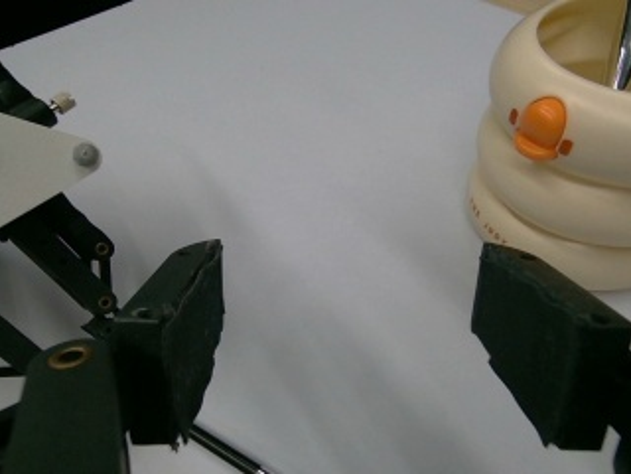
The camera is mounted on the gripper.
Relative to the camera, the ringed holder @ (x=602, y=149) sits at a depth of 0.140 m.
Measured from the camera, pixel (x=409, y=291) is 0.212 m away.
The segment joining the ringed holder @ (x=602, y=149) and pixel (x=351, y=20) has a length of 0.313 m.
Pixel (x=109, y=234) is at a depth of 0.265 m.
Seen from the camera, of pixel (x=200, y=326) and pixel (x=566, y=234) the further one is pixel (x=566, y=234).
